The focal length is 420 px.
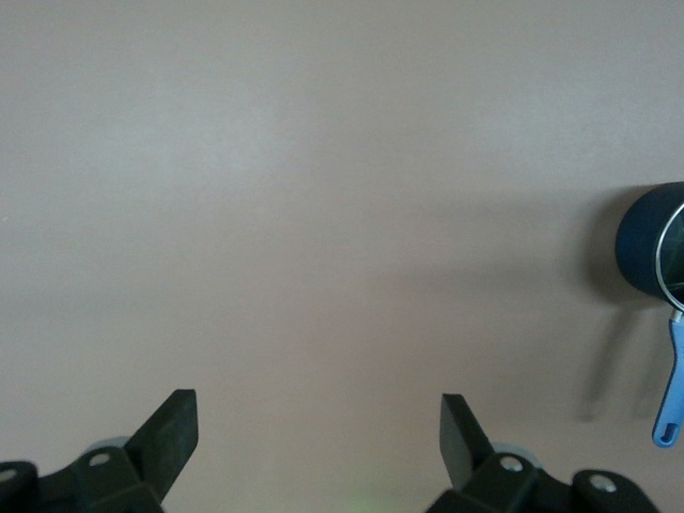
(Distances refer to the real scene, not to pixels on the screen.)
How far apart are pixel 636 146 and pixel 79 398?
867 mm

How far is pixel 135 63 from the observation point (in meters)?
0.523

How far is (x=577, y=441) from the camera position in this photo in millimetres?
632

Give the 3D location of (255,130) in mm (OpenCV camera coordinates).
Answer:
(-117, -170, 540)

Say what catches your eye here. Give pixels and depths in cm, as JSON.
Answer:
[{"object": "pot", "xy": [650, 250], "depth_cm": 49.6}]

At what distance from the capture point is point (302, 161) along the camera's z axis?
0.548 meters

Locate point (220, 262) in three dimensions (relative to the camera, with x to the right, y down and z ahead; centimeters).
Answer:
(-17.3, 0.2, 57.6)

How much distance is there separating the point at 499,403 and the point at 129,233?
0.588m

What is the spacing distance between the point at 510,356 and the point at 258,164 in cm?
45.0

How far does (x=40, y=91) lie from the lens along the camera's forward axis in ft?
1.738

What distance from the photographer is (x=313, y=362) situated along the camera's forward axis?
0.606 metres

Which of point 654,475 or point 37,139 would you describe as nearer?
point 37,139

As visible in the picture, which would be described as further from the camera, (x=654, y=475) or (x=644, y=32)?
(x=654, y=475)

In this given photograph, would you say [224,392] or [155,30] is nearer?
[155,30]

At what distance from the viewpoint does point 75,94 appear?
53.0cm

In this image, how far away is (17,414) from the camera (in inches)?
24.59

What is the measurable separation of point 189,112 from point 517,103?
42.6 centimetres

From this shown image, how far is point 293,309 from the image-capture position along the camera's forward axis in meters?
0.590
